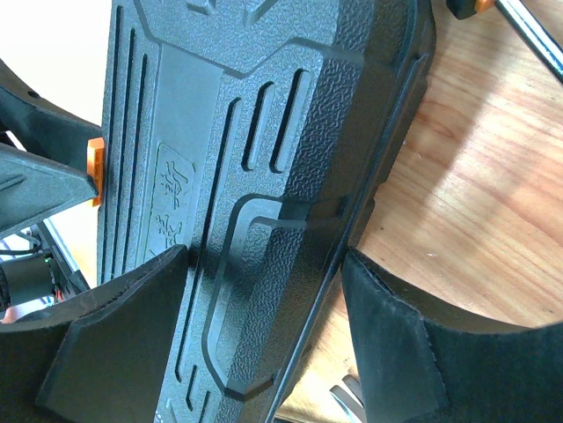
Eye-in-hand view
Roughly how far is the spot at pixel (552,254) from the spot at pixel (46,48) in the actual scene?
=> 0.481 m
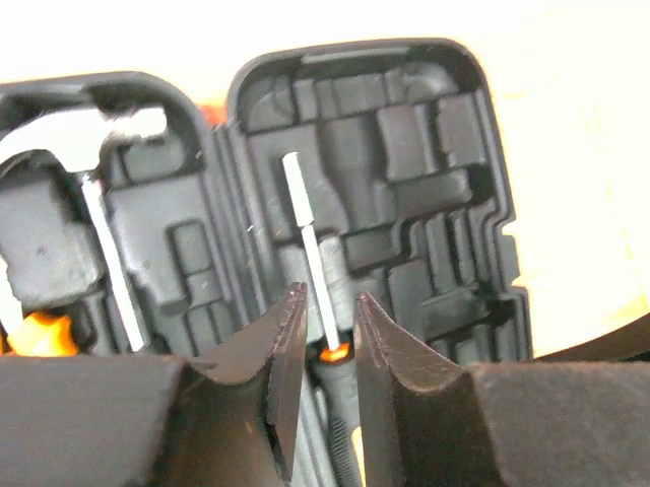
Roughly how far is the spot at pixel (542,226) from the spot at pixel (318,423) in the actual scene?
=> 0.202 m
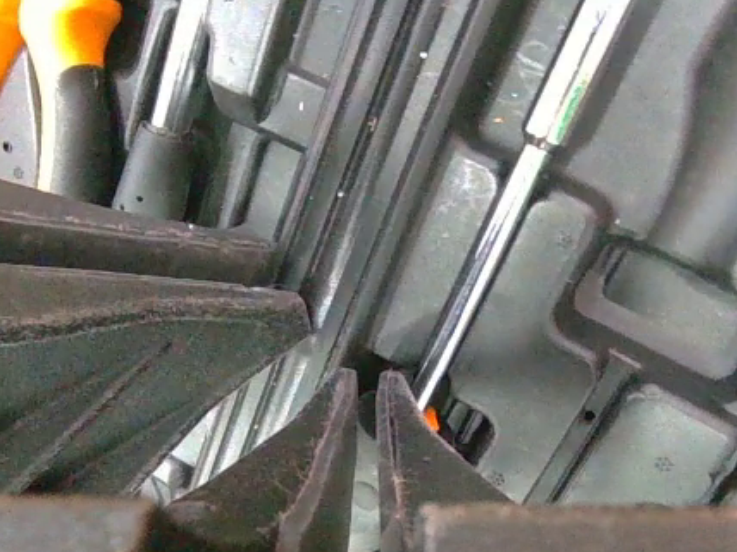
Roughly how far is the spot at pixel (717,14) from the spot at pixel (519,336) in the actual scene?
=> 0.072 m
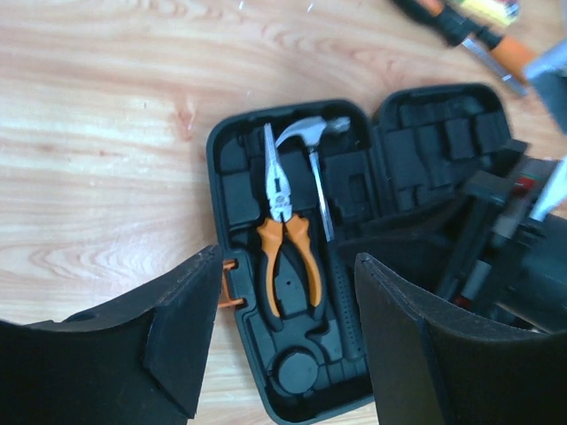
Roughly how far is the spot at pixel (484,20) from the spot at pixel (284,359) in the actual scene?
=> 0.406 m
